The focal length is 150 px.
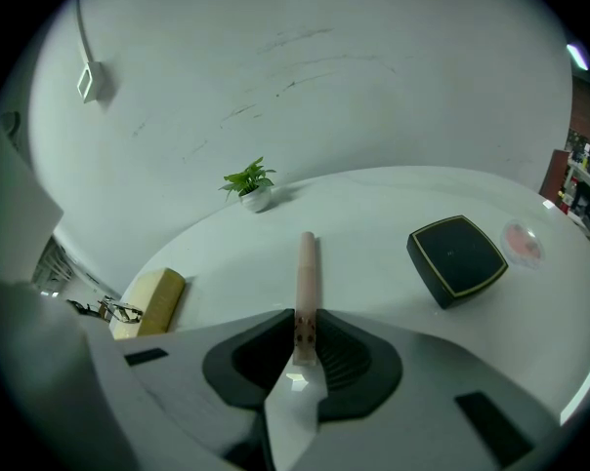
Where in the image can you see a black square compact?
(459, 258)

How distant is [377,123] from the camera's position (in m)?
0.230

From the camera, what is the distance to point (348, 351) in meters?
0.063

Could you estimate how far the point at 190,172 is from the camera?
318 mm

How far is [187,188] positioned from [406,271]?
0.491 meters

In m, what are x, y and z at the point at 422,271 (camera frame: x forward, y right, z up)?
(0.089, 0.098, -0.028)

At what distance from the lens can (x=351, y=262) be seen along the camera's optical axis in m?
0.132

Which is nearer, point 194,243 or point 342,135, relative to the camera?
point 342,135

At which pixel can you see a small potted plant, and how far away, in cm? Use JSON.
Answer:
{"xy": [250, 183], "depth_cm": 24.1}

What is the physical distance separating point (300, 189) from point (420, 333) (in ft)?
0.898

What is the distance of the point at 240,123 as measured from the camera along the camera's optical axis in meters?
0.248

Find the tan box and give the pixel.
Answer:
(154, 300)

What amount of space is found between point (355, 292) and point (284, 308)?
66 mm

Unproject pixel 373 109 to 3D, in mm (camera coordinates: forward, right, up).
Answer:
(213, 151, 250)

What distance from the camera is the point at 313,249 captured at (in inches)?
6.04

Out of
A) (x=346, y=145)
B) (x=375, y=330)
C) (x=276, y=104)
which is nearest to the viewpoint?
(x=375, y=330)

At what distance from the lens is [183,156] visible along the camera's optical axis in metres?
0.290

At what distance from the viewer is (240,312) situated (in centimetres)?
14.3

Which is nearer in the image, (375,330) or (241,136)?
(375,330)

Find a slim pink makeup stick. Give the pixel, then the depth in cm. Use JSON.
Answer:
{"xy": [307, 271], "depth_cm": 13.7}

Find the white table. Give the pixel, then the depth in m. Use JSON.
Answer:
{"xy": [380, 209], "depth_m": 0.162}

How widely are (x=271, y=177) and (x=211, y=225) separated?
18.9 cm
